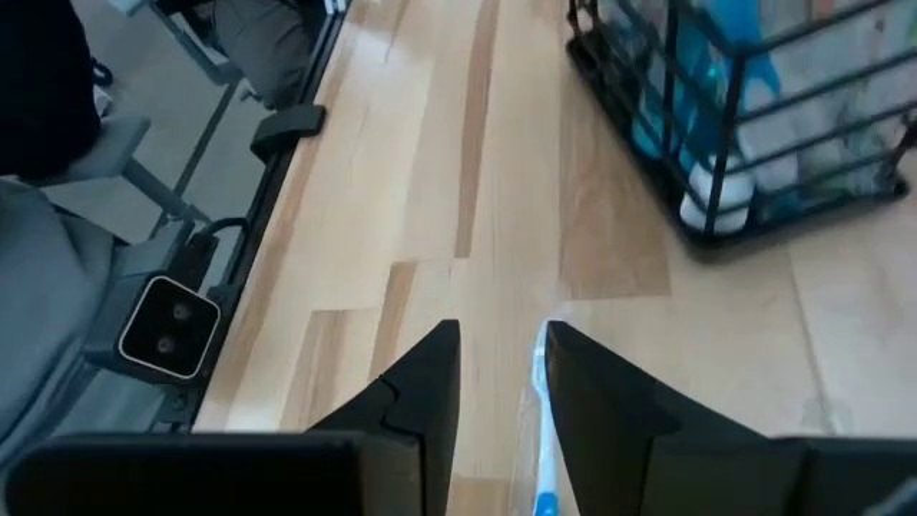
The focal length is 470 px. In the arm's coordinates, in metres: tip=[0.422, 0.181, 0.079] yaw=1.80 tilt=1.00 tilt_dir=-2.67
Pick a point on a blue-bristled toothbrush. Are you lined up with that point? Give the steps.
Blue-bristled toothbrush: at (546, 495)
Spot straight below the gripper: (564, 429)
Offset right in the image ~ -0.008 m
Offset up in the image ~ -0.023 m
Image right, in the arm's axes = (cos(yaw), sin(yaw)) = (cos(1.80), sin(1.80)) = (-0.227, 0.974)
Image up, in the arm's axes = (-sin(yaw), cos(yaw)) = (-0.974, -0.227)
Move = offset right * image right + offset up * image up = -0.008 * (-0.227, 0.974) + (-0.023) * (-0.974, -0.227) = (0.024, -0.003) m
Goal = tip + move = (0.422, 0.181) + (0.024, -0.003) = (0.446, 0.178) m
Distance to move = sqrt(0.024**2 + (-0.003)**2) = 0.024 m
Lined up (within 0.02 m)? 0.024 >= 0.02, so no
